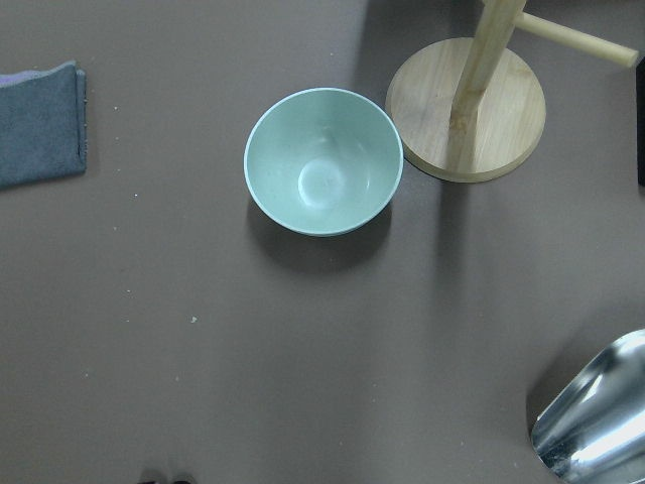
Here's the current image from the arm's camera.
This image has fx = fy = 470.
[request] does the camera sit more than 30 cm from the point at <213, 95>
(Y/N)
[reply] Y
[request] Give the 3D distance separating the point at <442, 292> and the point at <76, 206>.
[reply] 35.8 cm
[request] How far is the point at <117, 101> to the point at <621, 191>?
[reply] 49.8 cm
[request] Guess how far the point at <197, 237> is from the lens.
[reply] 43.7 cm
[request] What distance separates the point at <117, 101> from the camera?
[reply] 48.1 cm
